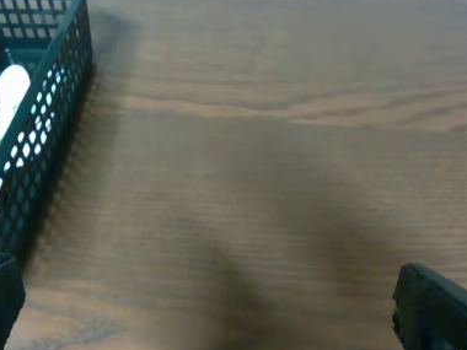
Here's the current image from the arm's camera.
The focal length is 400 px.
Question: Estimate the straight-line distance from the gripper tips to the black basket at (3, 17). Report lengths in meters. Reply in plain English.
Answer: That's about 0.388 m.

